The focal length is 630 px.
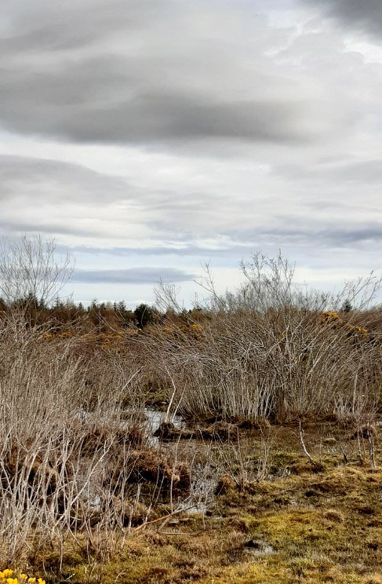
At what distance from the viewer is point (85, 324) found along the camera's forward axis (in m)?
20.5

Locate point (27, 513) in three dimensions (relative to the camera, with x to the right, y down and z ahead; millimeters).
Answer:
(-1386, 1884, 5248)

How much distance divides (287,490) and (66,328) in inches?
473

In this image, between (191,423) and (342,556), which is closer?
(342,556)

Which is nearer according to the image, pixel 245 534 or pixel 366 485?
pixel 245 534

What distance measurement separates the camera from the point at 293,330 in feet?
44.8

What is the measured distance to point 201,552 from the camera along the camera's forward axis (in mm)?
6022

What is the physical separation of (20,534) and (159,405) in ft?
34.7

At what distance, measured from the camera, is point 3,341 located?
1067 centimetres

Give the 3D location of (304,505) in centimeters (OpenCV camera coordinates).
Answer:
(139, 260, 751)

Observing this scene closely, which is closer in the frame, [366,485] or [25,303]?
[366,485]

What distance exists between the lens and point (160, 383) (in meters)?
15.7

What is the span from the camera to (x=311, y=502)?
24.9ft

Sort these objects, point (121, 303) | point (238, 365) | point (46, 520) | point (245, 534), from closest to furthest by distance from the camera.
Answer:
point (46, 520) < point (245, 534) < point (238, 365) < point (121, 303)

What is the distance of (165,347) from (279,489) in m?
6.58

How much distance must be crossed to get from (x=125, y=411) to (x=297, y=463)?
300cm

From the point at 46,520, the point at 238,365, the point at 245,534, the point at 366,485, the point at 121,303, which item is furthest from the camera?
the point at 121,303

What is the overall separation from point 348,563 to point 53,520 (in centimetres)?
272

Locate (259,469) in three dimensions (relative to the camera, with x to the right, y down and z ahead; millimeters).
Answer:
(953, 2484, 8630)

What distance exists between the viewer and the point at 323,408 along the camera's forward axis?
44.7ft

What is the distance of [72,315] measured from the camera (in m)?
27.6

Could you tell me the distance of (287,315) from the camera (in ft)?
46.1

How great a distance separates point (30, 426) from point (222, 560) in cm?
387
